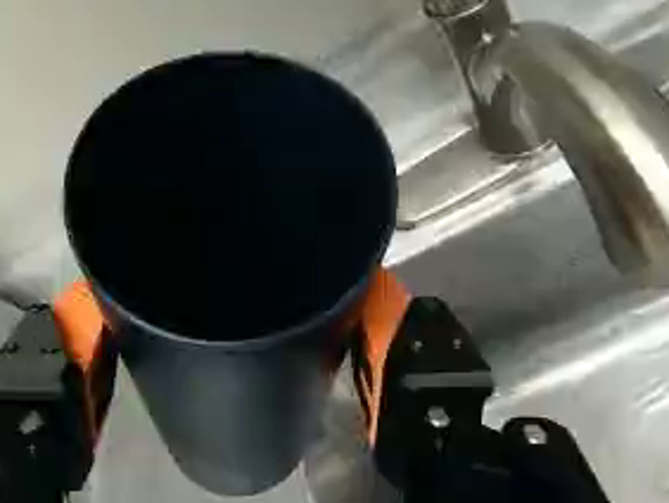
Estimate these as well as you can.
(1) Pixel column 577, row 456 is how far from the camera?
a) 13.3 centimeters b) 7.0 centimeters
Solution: a
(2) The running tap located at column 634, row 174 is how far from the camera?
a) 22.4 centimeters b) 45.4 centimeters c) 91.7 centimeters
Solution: a
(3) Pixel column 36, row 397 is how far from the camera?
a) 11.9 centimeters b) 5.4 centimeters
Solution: a
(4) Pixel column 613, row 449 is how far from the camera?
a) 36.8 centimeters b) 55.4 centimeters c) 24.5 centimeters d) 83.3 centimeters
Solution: b
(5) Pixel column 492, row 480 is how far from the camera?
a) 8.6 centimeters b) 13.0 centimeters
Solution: b
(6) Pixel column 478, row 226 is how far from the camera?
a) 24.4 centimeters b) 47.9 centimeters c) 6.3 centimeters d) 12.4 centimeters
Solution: b
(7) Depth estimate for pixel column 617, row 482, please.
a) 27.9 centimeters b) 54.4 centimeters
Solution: b
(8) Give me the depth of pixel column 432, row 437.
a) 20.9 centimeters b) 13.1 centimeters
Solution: b
